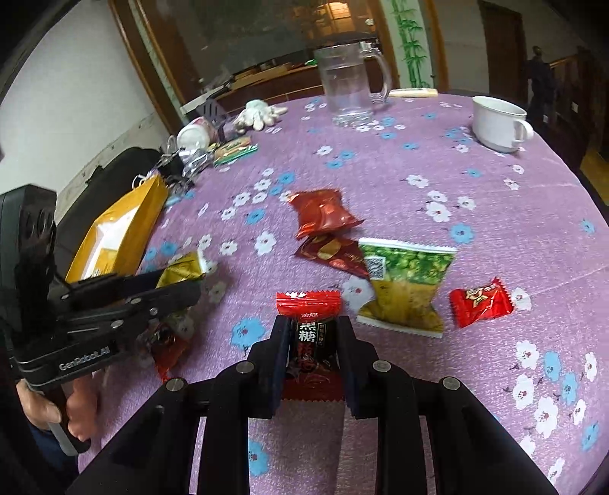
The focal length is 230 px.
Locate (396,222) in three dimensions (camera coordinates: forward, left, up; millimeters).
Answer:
(187, -72, 33)

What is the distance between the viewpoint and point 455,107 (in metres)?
0.323

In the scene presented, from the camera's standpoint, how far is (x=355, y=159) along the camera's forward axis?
0.271 meters

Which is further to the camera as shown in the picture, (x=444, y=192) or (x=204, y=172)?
(x=204, y=172)

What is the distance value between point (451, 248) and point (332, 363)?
86 mm

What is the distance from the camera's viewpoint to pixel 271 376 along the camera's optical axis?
0.075 metres

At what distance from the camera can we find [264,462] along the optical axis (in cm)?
9.8

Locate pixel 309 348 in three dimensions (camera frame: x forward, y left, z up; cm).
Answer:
(11.2, 0.1, -4.3)

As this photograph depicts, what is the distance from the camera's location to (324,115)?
0.410m

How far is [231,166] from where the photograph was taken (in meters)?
0.355

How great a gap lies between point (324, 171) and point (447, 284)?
7.59 inches

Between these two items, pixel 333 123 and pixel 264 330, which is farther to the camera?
pixel 333 123

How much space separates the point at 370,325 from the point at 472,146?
0.933ft

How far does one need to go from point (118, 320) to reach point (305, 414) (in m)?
0.116

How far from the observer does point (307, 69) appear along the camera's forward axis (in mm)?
828

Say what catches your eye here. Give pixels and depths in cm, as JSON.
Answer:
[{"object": "red candy", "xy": [482, 303], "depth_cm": 10.9}]

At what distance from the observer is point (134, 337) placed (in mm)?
96

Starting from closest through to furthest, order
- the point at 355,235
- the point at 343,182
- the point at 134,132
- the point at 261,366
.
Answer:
the point at 261,366 → the point at 355,235 → the point at 343,182 → the point at 134,132
